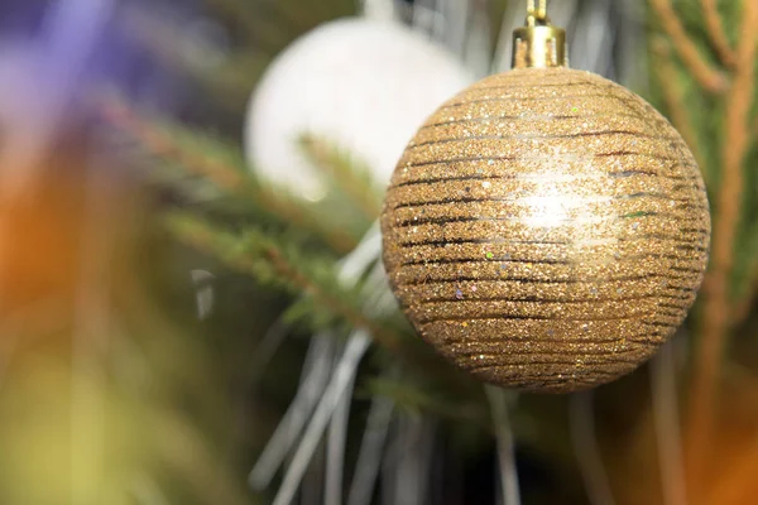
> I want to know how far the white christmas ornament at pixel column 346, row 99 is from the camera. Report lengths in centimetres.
39.3 centimetres
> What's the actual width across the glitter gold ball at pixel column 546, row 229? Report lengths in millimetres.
59 millimetres
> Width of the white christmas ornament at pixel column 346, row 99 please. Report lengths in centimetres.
5.6 centimetres
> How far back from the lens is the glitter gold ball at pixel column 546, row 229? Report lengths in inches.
10.9 inches
